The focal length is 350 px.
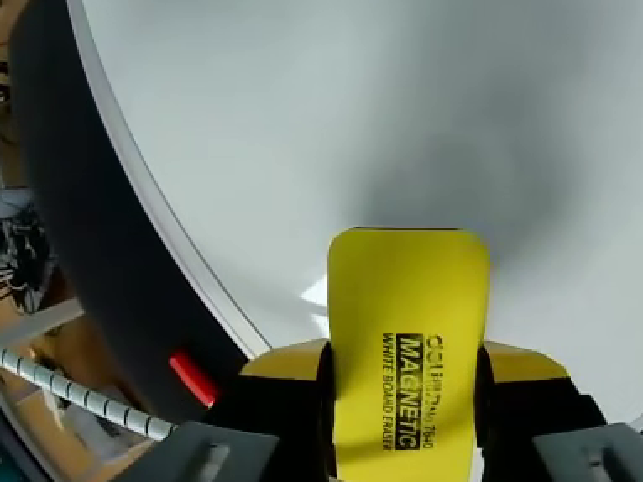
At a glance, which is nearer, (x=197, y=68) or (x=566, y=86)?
(x=566, y=86)

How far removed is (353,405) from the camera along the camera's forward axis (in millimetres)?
100

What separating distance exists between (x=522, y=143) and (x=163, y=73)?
0.658ft

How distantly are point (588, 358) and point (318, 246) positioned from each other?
0.523ft

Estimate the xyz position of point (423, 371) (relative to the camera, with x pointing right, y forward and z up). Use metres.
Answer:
(0.028, 0.095, -0.039)

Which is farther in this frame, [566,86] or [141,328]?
[141,328]

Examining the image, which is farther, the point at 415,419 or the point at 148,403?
the point at 148,403

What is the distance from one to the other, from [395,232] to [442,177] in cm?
6.6

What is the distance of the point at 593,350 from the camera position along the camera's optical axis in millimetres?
145

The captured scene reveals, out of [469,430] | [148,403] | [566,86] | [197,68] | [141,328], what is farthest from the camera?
[148,403]

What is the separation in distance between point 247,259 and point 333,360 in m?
0.094

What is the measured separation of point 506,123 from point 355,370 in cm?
12.3

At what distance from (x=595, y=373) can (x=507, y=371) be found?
13.1 cm

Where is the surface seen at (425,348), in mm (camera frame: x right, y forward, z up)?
(28, 94, -31)

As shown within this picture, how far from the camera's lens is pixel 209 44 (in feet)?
0.553

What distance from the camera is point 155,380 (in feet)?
0.753

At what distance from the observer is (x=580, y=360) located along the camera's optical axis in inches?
5.82

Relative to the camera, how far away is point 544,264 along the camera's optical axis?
0.475 ft

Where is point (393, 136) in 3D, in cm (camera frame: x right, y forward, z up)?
(3.2, 15.2, 4.7)

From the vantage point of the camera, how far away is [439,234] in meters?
0.096

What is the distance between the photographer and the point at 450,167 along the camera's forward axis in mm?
148

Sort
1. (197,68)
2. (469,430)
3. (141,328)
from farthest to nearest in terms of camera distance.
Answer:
(141,328)
(197,68)
(469,430)

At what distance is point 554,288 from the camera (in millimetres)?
145
